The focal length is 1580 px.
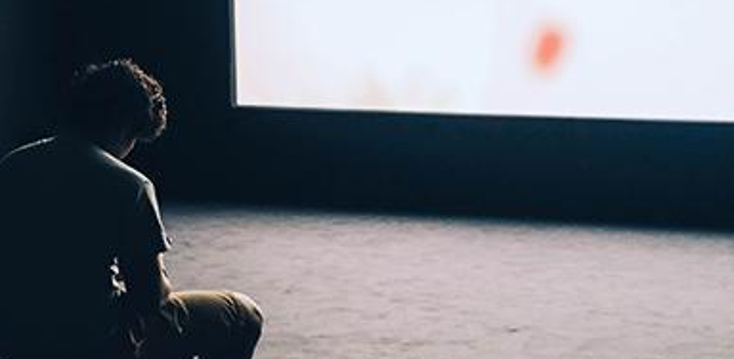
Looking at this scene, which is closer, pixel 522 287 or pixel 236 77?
pixel 522 287

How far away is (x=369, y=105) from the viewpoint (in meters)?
7.05

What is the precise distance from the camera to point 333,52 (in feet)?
23.3

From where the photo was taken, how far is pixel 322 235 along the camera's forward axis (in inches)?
251

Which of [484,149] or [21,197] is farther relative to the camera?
[484,149]

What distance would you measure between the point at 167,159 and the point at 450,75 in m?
1.55

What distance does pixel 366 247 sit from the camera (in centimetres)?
608

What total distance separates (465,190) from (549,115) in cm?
53

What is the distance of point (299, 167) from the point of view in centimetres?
729

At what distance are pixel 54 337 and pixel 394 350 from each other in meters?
1.71

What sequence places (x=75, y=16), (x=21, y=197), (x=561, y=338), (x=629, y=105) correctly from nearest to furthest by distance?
(x=21, y=197), (x=561, y=338), (x=629, y=105), (x=75, y=16)

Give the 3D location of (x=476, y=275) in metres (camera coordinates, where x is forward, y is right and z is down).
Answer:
(5.45, 0.38, 0.33)

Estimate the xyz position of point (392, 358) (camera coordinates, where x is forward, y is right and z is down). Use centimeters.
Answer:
(430, 7, 49)

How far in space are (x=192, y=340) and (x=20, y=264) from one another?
13.7 inches

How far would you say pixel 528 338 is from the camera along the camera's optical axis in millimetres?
4487

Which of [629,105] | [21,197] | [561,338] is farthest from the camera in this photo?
[629,105]

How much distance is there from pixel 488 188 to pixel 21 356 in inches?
164

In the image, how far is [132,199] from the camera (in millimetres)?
2765

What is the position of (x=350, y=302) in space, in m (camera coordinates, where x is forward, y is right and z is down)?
(5.04, -0.05, 0.39)

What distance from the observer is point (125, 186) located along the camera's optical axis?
2.77 m

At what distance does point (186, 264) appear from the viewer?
584cm

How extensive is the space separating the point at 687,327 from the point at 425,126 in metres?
2.55

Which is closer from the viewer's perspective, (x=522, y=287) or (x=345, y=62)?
(x=522, y=287)
